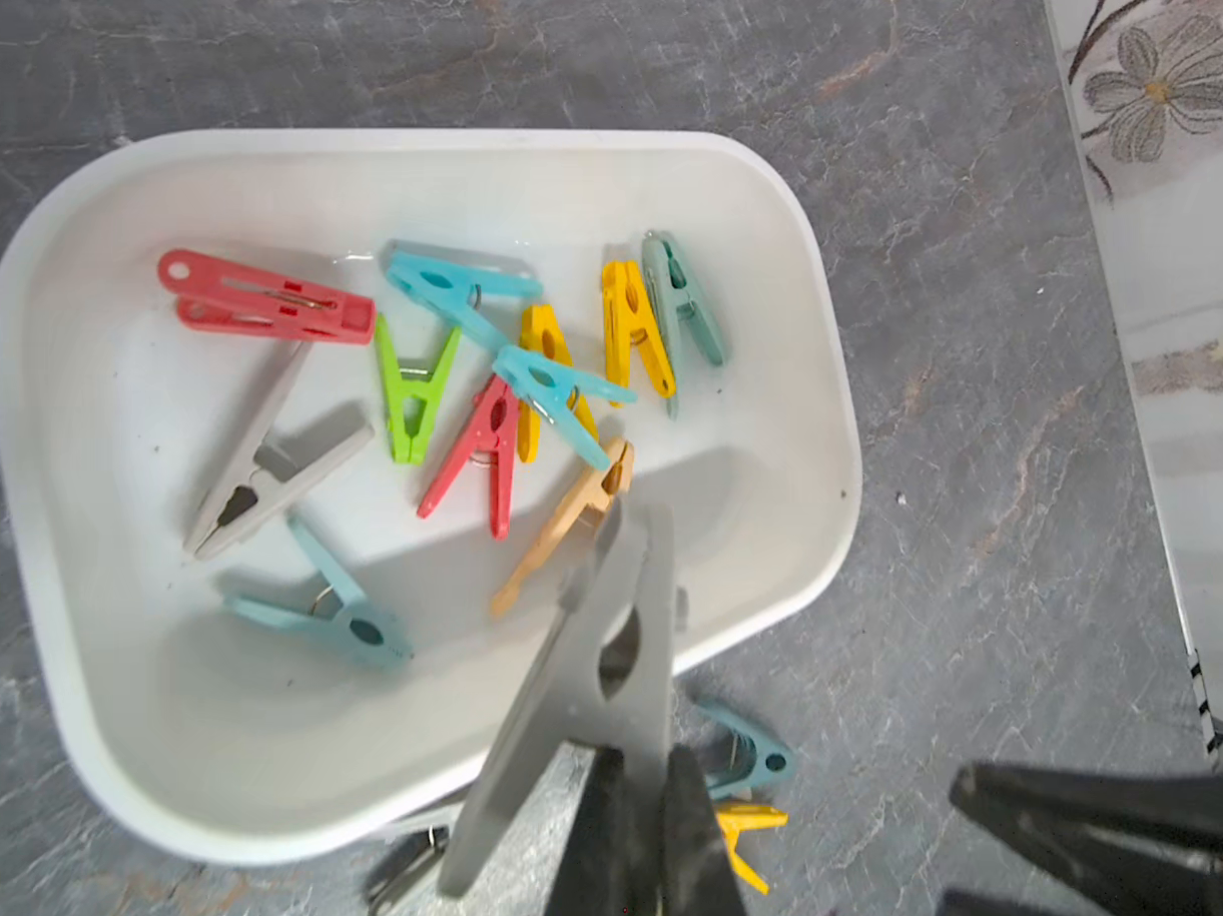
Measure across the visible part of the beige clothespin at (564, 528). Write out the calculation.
Real size ~ 7.7 cm
Edges: (492, 615), (632, 449)
Size in the image = sqrt((632 - 492)**2 + (615 - 449)**2) = 217 px
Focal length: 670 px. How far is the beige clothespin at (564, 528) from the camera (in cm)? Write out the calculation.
Depth = focal length * real size / size in the image = 670 * 7.7 / 217 = 23.8 cm
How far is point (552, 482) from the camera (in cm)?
25.8
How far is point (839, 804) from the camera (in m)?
0.321
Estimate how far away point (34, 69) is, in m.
0.194
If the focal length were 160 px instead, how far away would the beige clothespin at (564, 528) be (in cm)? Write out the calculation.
Depth = focal length * real size / size in the image = 160 * 7.7 / 217 = 5.7 cm
